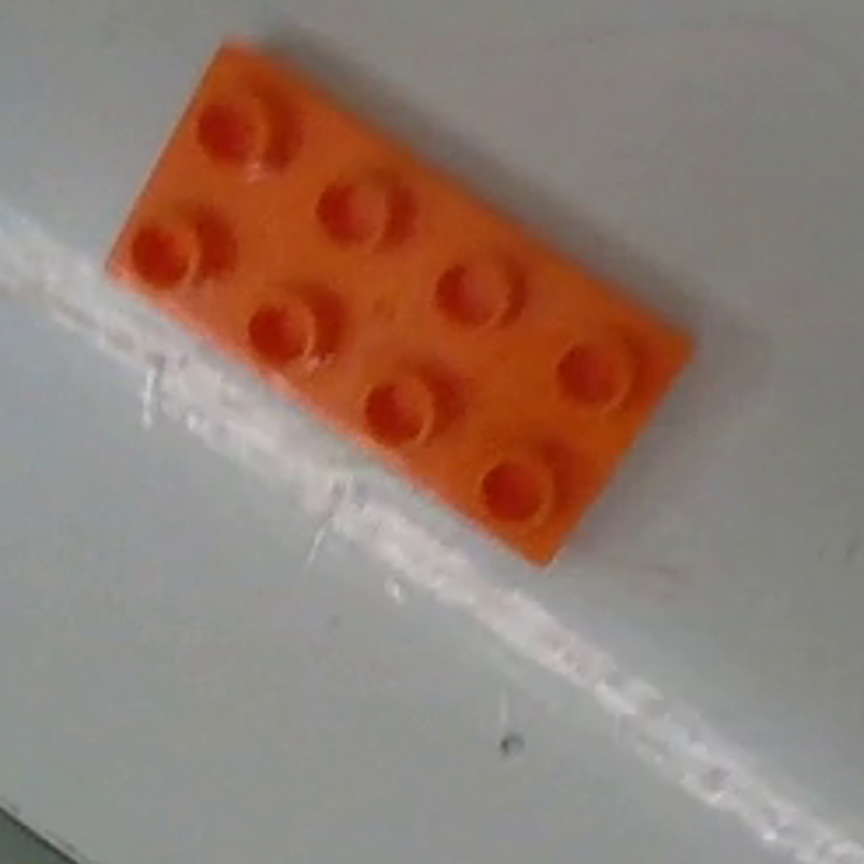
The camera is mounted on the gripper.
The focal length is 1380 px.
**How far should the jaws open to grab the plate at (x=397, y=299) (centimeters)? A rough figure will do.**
Roughly 3 cm.

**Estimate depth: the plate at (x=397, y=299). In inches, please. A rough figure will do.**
Roughly 6 in.

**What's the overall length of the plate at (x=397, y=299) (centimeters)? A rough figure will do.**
Roughly 6 cm.

